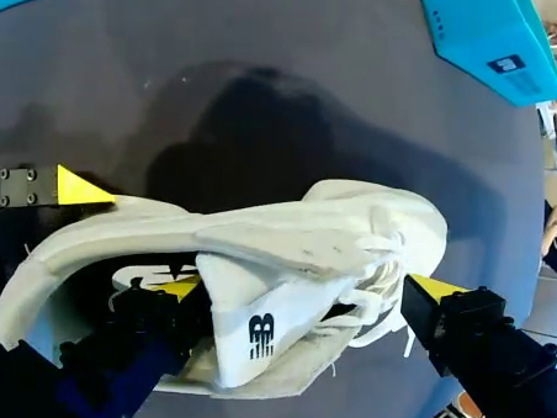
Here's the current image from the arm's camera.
more distant: the spot at pixel (166, 40) or the spot at pixel (258, 26) = spot at pixel (258, 26)
camera-nearest of the tongue at (252, 329) and the spot at pixel (402, 377) = tongue at (252, 329)
the spot at pixel (493, 249) distance from lens (cm) = 33.0
